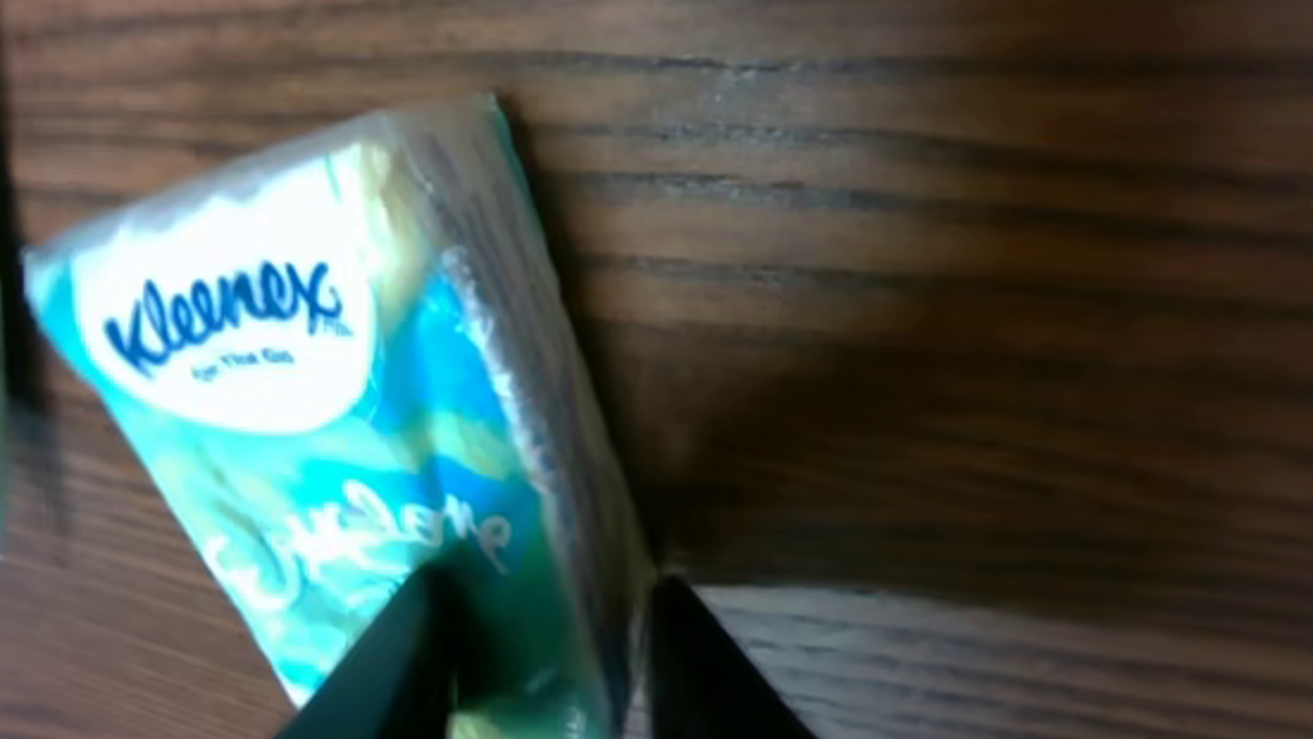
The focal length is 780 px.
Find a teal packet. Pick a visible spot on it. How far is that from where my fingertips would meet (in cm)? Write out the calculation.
Where the fingertips would meet: pixel (568, 611), depth ≈ 9.5 cm
Teal packet: pixel (303, 315), depth ≈ 7.6 cm
Forward = object depth − fingertip depth = 7.6 − 9.5 = -1.9 cm
Right of the fingertips ≈ -2.6 cm
Down from the fingertips ≈ -3.6 cm
Distance = √(forward² + right² + down²) = √((-1.9)² + (-2.6)² + (-3.6)²) = 4.8 cm
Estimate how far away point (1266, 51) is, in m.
0.062
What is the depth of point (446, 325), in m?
0.074
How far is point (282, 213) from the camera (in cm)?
7.4
